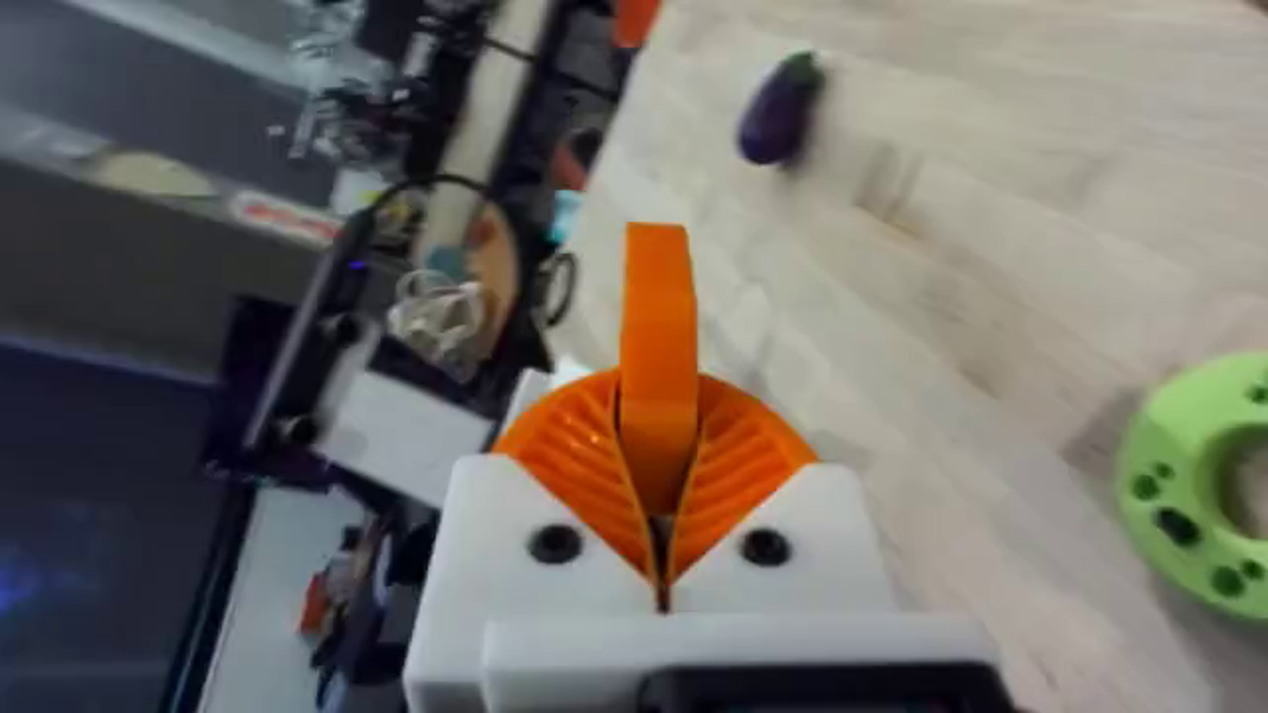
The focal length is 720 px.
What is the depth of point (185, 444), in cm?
265.9
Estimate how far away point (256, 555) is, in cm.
208.7
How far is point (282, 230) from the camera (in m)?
3.213
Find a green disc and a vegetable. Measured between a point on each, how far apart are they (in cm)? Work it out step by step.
Green disc: at (1199, 422), depth ≈ 25.6 cm
Vegetable: at (777, 117), depth ≈ 54.1 cm
Offset in the image plane ≈ 22.0 cm
Depth offset = 54.1 − 25.6 = 28.5 cm
Total distance = √(offset in the image plane² + depth offset²) = √(22.0² + 28.5²) = 36.0 cm
